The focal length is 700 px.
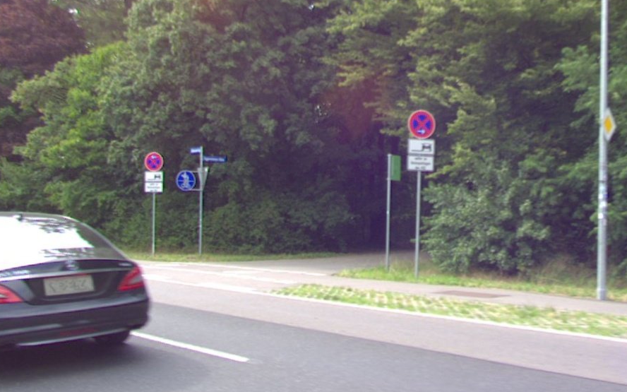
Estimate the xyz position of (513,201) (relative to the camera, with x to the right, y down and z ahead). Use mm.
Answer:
(4229, 117, 14446)

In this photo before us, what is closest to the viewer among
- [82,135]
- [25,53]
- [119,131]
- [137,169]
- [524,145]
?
[524,145]

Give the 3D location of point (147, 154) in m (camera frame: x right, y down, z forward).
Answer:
(-5.66, -1.40, 25.63)

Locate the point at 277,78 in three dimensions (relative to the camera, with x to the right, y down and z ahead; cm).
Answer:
(-109, -375, 2341)

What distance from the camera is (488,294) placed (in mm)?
12390

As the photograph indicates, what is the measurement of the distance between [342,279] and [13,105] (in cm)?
2117

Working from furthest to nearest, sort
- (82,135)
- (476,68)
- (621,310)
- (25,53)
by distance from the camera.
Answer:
1. (25,53)
2. (82,135)
3. (476,68)
4. (621,310)

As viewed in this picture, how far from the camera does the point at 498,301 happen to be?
37.1ft

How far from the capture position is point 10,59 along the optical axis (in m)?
36.1

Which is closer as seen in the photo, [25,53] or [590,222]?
[590,222]

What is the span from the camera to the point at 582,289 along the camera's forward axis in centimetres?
1322

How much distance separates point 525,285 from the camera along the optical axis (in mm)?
14164

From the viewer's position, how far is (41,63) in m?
36.1

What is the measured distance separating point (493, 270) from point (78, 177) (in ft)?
70.2

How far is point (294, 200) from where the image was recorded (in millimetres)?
26875

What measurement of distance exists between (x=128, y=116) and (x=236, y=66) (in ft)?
14.5

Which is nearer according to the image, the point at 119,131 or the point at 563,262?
the point at 563,262

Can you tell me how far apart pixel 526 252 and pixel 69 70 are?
79.9 feet

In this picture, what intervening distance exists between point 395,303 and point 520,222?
17.4 feet

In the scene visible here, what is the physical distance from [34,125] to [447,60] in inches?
942

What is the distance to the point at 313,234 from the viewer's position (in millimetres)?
26174

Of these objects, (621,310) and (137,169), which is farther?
(137,169)

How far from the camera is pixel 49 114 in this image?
3161cm
